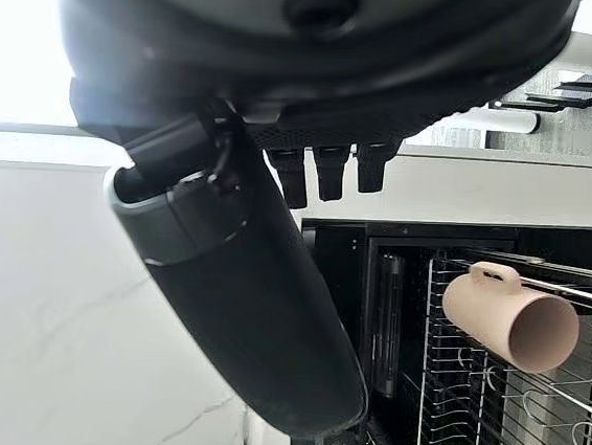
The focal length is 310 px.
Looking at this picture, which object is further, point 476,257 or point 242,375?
point 476,257

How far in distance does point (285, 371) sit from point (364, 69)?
57 millimetres

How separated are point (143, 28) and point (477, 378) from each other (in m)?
0.58

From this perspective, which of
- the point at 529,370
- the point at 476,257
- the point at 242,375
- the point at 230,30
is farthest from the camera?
the point at 476,257

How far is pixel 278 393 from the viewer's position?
0.215ft

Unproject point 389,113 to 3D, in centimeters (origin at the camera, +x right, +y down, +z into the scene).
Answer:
(1.7, -2.0, 5.7)

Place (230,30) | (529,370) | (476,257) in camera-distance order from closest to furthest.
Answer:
(230,30), (529,370), (476,257)

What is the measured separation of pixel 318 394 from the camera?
0.07 metres

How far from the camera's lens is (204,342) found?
0.205 ft

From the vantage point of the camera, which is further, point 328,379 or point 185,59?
point 328,379

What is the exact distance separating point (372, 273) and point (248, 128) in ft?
1.32

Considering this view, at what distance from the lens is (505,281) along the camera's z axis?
0.32m

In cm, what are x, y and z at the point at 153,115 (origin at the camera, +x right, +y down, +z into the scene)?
(-2.3, -1.7, 5.1)

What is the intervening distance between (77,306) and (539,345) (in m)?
0.73

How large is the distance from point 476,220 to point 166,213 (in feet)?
1.61

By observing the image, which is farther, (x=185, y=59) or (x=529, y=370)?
(x=529, y=370)

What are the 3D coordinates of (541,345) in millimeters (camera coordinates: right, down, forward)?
(239, 119, 310)

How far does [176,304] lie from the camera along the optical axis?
60mm

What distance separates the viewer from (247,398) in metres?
0.07

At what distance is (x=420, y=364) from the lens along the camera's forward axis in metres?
0.46

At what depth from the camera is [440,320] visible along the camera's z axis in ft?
1.49

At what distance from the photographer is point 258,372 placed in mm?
63

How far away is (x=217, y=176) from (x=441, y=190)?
449 millimetres
